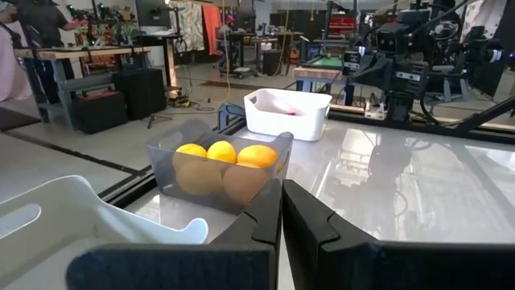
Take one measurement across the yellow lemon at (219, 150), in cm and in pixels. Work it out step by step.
Real size ≈ 4.5 cm
Opposite edges: (209, 148), (236, 153)
Size in pixels = √((236 − 209)² + (153 − 148)²) = 27 px
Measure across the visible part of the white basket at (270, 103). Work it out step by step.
Real size ≈ 18.1 cm
Opposite edges: (246, 110), (325, 118)
Size in pixels = √((325 − 246)² + (118 − 110)²) = 79 px
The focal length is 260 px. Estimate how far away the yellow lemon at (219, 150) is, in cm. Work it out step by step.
Depth = focal length × real size / size in pixels = 260 × 4.5 / 27 = 43.3 cm
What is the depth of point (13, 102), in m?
3.666
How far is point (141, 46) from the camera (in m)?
3.554
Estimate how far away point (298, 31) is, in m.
4.818
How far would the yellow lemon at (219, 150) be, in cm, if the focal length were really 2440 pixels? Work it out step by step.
Depth = focal length × real size / size in pixels = 2440 × 4.5 / 27 = 406.7 cm
